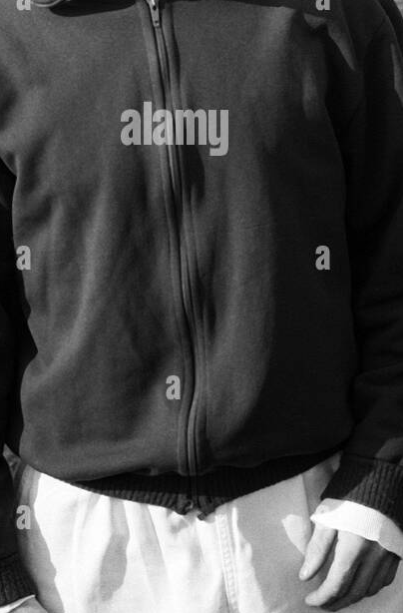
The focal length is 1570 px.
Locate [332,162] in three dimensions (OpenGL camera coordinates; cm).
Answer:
(13, 14, -152)

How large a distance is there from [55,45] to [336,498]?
1.70 ft

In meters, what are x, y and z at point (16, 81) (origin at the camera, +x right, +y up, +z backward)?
(-0.17, 0.21, -1.46)

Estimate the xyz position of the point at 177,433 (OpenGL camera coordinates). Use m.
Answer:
(-0.02, -0.12, -1.50)

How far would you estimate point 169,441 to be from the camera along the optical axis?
59.0 inches

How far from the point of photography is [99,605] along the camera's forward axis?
1547 mm

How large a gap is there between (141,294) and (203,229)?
0.28 ft

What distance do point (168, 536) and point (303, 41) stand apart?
19.3 inches

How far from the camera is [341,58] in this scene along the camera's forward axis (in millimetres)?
1490

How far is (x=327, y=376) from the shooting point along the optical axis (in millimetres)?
1549

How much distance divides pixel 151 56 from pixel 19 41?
0.41 ft

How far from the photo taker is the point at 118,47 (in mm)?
1478

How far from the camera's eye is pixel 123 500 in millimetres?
1540

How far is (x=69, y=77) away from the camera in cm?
147

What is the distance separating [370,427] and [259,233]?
23 centimetres

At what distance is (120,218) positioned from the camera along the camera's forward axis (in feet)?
4.86

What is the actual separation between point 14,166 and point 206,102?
0.19m

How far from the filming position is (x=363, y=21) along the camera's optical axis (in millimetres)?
1501
